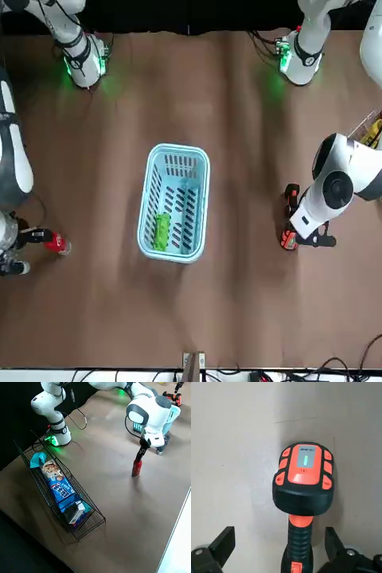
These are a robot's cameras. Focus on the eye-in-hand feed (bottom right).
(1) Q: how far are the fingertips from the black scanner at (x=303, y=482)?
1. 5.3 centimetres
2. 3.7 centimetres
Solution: 1.
